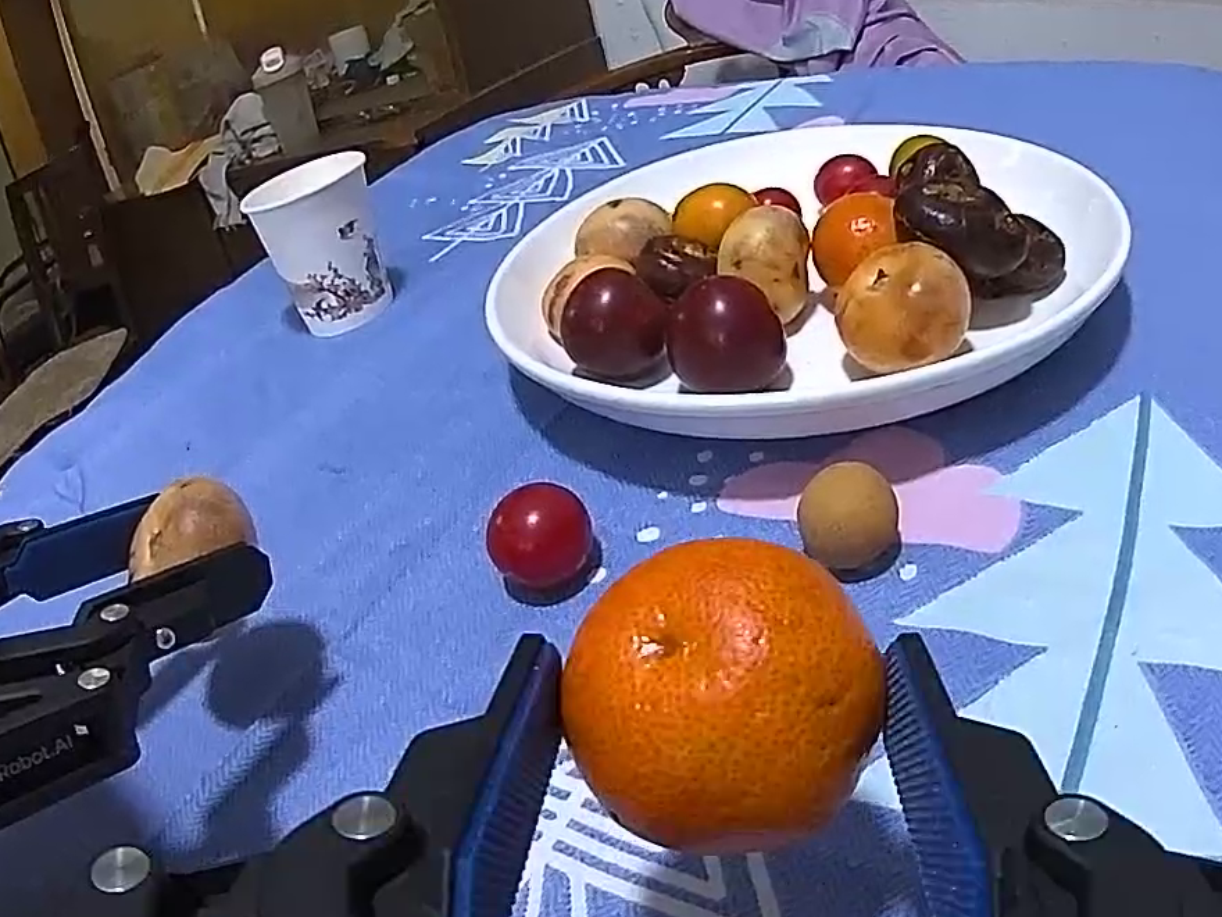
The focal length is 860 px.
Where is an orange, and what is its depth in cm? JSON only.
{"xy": [724, 695], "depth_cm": 10.3}
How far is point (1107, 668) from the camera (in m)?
0.185
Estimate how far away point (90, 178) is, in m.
1.422
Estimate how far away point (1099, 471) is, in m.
0.239
